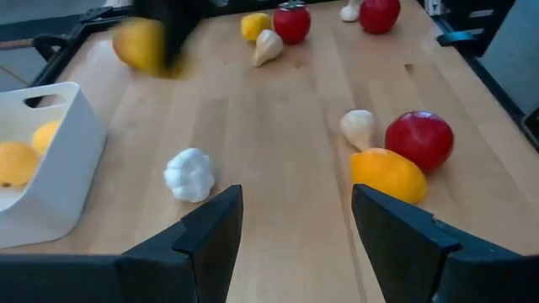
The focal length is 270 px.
Input: If the photo is trimmed a little at a time from the top, which of the garlic bulb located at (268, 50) or the lemon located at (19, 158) gets cut off first?
1. the lemon
2. the garlic bulb
Output: 2.
Input: If the lemon should be pushed away from the red tomato located at (290, 17), do the fingers go on its left or right side in the camera image?
1. left
2. right
Output: 2.
Input: Is it untrue that the red tomato located at (290, 17) is not left of the lemon?
1. no
2. yes
Output: 1.
